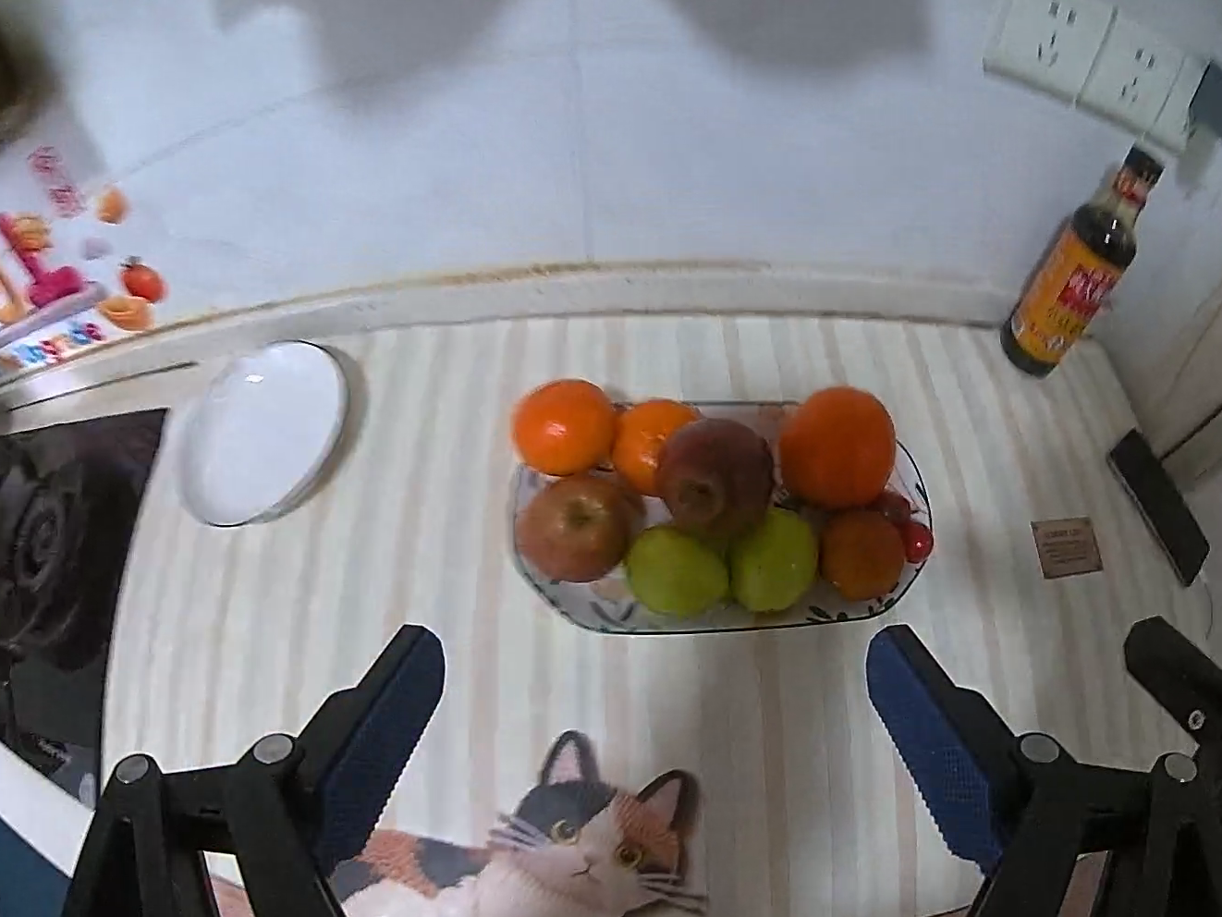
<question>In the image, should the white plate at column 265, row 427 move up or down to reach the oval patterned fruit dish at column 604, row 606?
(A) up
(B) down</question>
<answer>B</answer>
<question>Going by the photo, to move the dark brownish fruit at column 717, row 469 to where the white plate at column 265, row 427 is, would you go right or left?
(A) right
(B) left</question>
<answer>B</answer>
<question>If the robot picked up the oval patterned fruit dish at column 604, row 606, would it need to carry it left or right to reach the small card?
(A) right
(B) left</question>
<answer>A</answer>
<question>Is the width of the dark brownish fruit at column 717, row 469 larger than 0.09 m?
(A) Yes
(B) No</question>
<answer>B</answer>
